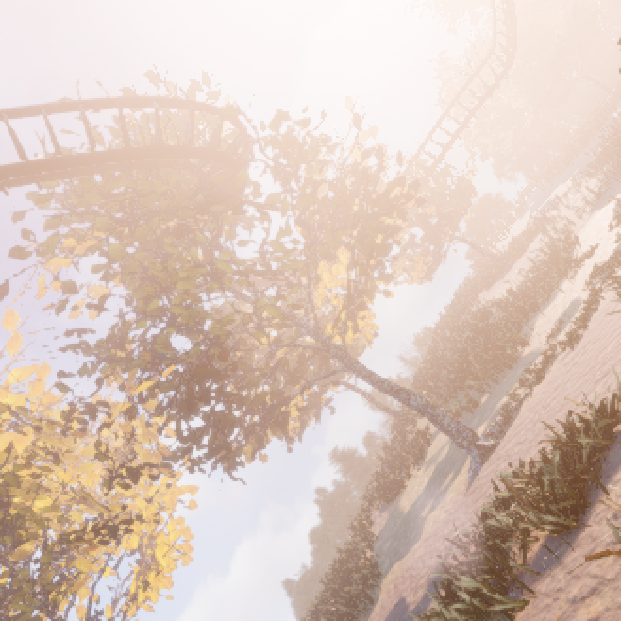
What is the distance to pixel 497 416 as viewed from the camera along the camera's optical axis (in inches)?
926

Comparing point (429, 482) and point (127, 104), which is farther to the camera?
point (429, 482)

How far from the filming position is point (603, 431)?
9.88m

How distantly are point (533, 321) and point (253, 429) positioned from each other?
14.9 meters

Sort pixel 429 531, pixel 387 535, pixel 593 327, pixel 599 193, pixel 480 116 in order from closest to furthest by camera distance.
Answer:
1. pixel 593 327
2. pixel 429 531
3. pixel 387 535
4. pixel 599 193
5. pixel 480 116

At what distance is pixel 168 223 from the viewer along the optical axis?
26707 mm

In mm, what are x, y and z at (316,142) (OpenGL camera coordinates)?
(435, 5751, -22865)

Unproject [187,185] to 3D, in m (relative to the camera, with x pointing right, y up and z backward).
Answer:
(-4.12, 4.23, -23.80)

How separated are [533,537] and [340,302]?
65.1 feet

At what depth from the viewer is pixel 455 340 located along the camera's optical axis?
41738mm

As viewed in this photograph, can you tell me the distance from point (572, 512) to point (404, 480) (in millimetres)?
23612

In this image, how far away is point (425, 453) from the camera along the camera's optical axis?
31428mm

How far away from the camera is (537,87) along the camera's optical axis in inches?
2347

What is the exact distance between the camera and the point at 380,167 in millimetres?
27068

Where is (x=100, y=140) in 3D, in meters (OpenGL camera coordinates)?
(-7.30, 5.91, -25.07)

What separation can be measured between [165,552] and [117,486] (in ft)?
19.3

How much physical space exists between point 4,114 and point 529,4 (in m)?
53.0

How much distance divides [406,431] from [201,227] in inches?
764

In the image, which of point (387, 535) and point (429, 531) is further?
point (387, 535)

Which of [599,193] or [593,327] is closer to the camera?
[593,327]

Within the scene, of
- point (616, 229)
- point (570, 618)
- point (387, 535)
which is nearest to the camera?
point (570, 618)

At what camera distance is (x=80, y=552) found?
75.5 ft

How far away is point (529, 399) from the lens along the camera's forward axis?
2048 cm
